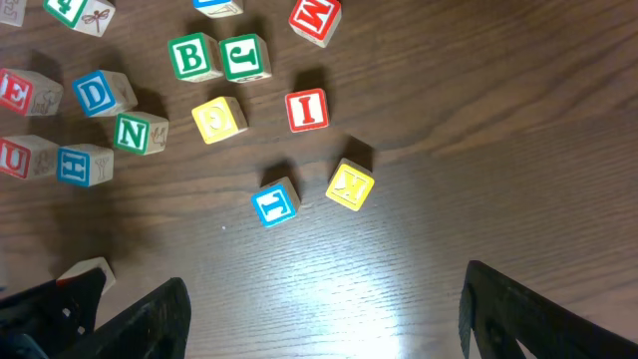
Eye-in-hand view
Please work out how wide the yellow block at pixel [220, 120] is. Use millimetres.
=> around 37 mm
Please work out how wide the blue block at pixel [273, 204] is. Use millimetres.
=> around 31 mm
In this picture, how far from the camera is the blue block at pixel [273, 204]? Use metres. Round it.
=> around 0.27 m
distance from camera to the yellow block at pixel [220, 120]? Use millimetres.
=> around 259 mm
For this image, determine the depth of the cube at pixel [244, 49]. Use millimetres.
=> around 247 mm
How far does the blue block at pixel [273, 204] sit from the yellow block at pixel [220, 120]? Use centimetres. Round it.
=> around 8 cm
